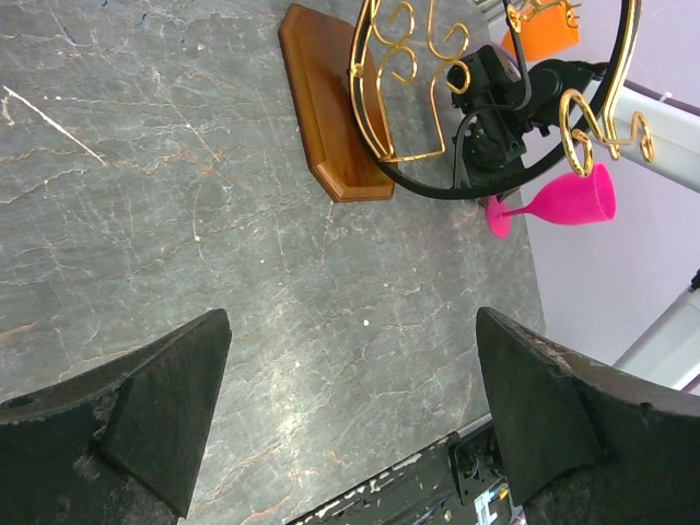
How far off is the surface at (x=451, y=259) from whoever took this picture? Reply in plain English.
The depth of the surface at (x=451, y=259) is 58.8 cm.

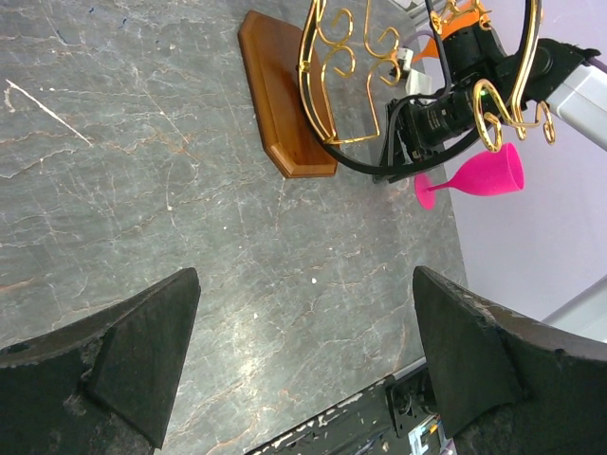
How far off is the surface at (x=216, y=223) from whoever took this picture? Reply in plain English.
The depth of the surface at (x=216, y=223) is 37.3 cm.

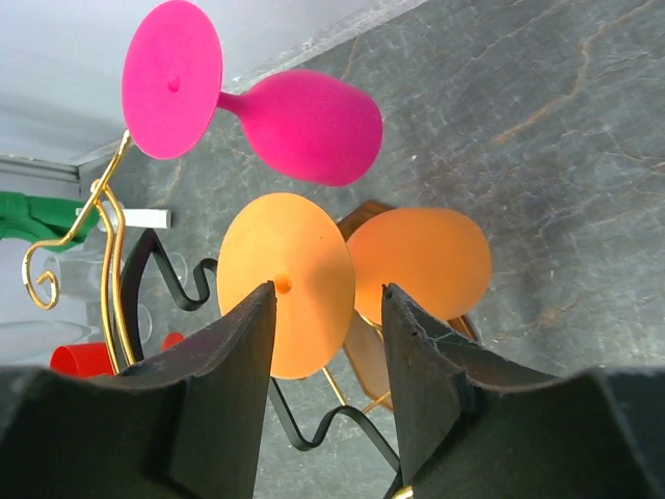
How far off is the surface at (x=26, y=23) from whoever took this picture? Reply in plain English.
The depth of the surface at (x=26, y=23) is 40.7 cm.

